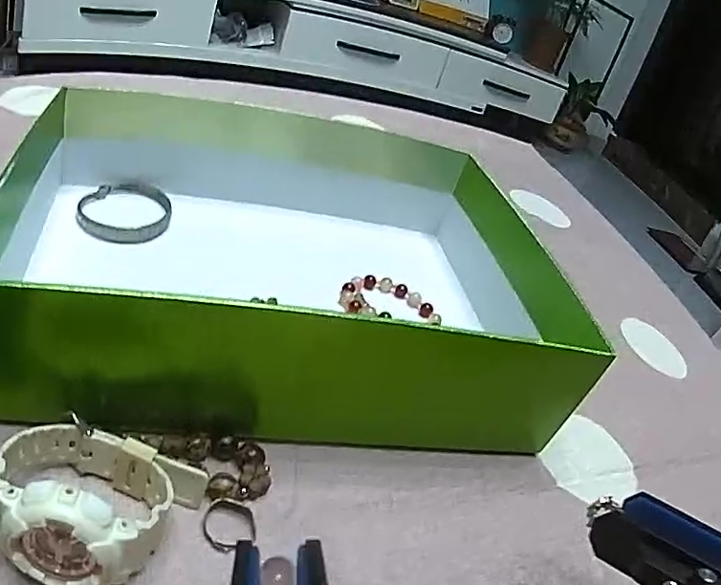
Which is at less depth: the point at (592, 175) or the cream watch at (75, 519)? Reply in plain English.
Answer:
Measured from the camera, the closer of the point at (592, 175) and the cream watch at (75, 519) is the cream watch at (75, 519).
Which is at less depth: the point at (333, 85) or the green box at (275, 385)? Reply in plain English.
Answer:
Measured from the camera, the closer of the point at (333, 85) and the green box at (275, 385) is the green box at (275, 385).
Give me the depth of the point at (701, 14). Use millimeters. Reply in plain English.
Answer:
The z-distance from the camera to the point at (701, 14) is 2475 mm.
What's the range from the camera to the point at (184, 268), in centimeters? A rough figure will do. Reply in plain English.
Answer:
Measured from the camera, the point at (184, 268) is 32 cm away.
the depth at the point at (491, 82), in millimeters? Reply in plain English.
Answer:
Relative to the camera, the point at (491, 82) sits at a depth of 2178 mm.
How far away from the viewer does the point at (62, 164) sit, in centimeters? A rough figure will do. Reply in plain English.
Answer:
In camera coordinates, the point at (62, 164) has a depth of 34 cm.
